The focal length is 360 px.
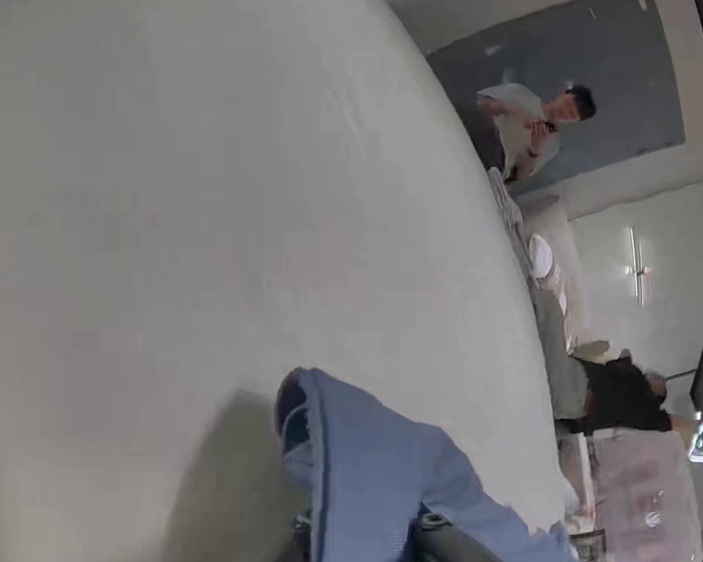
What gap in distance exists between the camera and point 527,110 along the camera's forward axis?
1562 millimetres

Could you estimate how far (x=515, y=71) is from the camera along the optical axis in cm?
225.3

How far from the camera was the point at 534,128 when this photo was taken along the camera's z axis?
1.53m

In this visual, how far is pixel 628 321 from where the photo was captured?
11.548 ft

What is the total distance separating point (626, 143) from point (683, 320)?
2.77 metres

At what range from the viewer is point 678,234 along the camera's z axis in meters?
2.65

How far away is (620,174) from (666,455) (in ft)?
17.77

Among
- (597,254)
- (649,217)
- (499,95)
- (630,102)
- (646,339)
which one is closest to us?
(499,95)

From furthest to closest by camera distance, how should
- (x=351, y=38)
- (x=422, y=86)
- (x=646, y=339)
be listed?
1. (x=646, y=339)
2. (x=422, y=86)
3. (x=351, y=38)

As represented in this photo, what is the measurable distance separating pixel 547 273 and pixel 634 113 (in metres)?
1.64

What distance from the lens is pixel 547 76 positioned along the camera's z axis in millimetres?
2205

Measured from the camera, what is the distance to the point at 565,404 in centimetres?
122.1

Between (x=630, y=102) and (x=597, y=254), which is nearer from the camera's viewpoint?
(x=630, y=102)

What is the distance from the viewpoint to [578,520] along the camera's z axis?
3.08 m

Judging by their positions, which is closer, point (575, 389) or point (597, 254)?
point (575, 389)

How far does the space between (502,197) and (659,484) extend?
6898 mm

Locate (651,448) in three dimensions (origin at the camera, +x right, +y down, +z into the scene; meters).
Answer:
(5.581, 2.836, 4.475)

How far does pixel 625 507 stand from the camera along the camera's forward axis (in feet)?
14.48

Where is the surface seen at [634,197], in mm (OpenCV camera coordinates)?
(2573, -925, 2606)

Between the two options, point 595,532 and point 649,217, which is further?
point 595,532

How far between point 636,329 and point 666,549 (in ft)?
14.62

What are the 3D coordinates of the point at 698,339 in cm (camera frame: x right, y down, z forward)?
(494.1, 55.3, 342.6)

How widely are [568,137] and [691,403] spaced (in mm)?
5665
